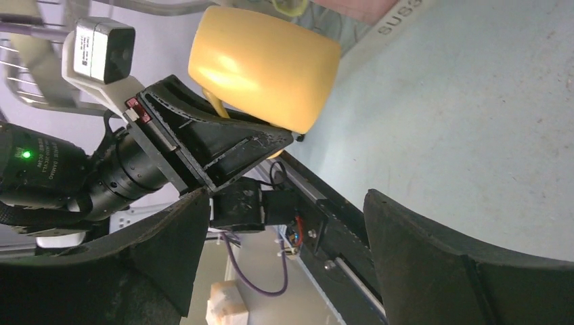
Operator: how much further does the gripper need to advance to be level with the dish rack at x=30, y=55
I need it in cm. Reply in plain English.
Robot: Moving straight along its axis, the tool tip reaches the level of the dish rack at x=30, y=55 after 16.6 centimetres.
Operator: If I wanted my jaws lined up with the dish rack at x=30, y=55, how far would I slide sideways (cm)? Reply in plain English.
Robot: Measured left/right from the fingertips, the dish rack at x=30, y=55 sits 23.9 centimetres left.
